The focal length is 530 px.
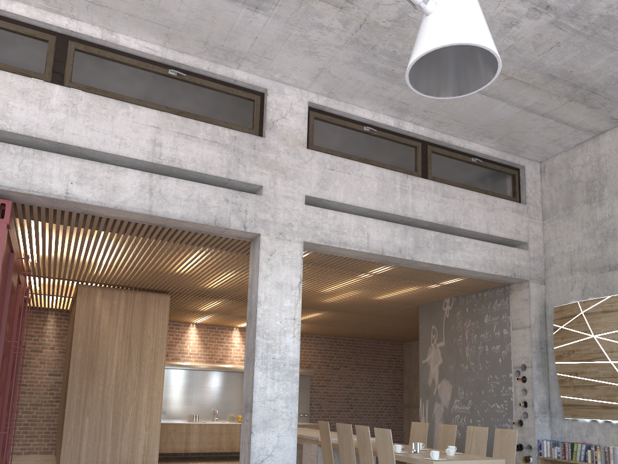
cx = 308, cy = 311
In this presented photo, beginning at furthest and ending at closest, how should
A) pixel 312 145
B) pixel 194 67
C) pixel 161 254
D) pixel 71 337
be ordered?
pixel 71 337 > pixel 161 254 > pixel 312 145 > pixel 194 67

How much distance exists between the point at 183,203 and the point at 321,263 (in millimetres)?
2203

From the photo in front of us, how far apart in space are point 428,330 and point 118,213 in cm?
600

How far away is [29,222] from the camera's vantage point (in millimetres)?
5689

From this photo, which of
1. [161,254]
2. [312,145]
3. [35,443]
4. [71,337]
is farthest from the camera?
[35,443]

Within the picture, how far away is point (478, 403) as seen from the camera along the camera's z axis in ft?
27.1

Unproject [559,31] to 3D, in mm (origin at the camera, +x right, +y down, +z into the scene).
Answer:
(2469, -2768, 5223)

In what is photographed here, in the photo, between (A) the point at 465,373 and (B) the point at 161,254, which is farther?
(A) the point at 465,373

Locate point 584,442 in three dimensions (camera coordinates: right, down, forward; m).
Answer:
(3.61, 1.71, 6.94)

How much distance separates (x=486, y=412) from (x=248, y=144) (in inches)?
208

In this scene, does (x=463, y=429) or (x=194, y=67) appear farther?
(x=463, y=429)

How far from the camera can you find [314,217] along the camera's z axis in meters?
6.17

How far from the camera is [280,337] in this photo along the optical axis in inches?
228

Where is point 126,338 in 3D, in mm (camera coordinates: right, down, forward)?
(-3038, 446, 8808)

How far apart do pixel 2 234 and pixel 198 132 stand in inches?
86.2

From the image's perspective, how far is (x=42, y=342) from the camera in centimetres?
1181

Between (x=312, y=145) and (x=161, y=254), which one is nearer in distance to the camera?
(x=312, y=145)

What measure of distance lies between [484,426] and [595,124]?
448 cm

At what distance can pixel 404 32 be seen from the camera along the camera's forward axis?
5318 mm

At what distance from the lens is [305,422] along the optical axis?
45.6ft

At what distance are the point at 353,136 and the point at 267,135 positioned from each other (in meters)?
1.25

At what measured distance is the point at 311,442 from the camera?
26.0 feet

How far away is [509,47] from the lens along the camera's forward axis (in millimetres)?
5485
